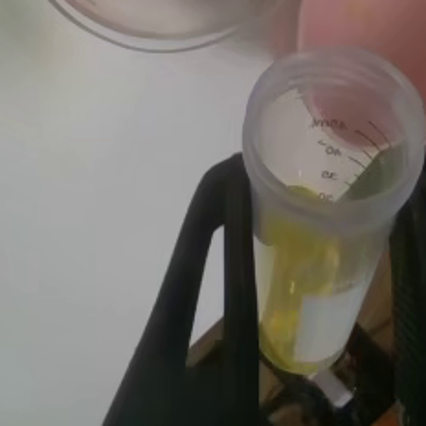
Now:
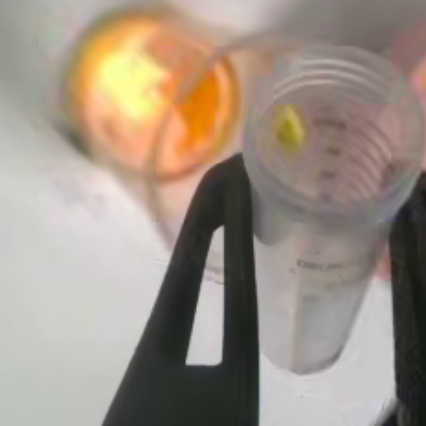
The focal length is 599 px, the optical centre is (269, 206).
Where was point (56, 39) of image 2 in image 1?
out of view
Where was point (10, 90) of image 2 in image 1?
out of view
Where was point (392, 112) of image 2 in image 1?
moved
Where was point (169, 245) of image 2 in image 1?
[41, 14]
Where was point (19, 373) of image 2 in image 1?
out of view
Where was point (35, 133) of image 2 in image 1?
out of view
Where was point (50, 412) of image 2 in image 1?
out of view
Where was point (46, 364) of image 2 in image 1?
out of view
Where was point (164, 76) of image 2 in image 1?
out of view
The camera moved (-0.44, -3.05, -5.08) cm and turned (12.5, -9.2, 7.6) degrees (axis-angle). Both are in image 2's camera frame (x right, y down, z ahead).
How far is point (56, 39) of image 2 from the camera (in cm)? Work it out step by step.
Same point in image 1: out of view, so can't triangulate
Depth by eye ≈ 23.4 cm
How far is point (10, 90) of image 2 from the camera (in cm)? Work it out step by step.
Same point in image 1: out of view, so can't triangulate
Depth by eye ≈ 23.2 cm
